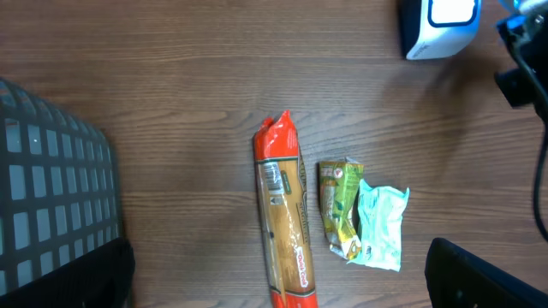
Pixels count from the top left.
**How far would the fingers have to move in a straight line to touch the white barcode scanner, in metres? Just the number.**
0.440

